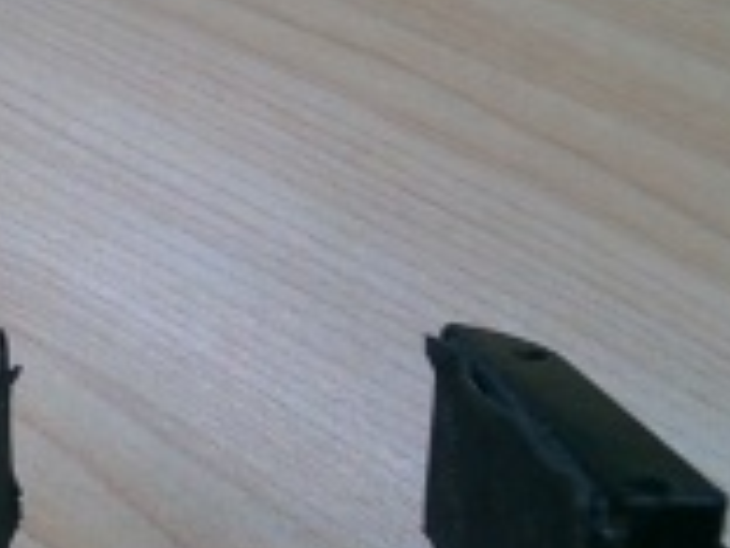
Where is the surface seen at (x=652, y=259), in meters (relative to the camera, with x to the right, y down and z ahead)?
(0.046, -0.002, 0.182)

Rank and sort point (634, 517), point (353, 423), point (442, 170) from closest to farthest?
point (634, 517) < point (353, 423) < point (442, 170)

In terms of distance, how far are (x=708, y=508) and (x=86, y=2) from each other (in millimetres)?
178

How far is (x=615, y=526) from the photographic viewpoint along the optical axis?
0.071m

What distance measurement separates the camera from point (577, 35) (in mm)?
210

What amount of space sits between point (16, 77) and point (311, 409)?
0.312 feet

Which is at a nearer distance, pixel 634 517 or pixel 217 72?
pixel 634 517

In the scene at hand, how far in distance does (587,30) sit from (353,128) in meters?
0.050

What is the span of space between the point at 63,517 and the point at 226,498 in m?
0.026

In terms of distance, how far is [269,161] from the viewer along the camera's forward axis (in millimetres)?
190

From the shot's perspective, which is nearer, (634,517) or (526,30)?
(634,517)

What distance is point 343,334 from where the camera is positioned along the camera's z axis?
0.171 m

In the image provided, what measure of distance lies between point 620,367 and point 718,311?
0.019m

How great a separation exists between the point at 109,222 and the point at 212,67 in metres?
0.041

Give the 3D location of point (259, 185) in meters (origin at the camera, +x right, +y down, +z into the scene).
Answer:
(-0.020, -0.016, 0.188)

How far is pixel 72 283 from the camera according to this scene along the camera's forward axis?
0.174 metres

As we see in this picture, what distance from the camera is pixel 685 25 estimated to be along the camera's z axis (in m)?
0.212

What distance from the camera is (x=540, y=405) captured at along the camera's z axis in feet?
0.278

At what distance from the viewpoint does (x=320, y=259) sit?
0.179m

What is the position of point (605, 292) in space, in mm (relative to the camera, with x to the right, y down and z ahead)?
(38, 3, 178)

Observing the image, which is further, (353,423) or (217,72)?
(217,72)

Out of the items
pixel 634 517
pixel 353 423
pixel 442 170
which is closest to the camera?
pixel 634 517

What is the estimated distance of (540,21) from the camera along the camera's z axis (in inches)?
8.33
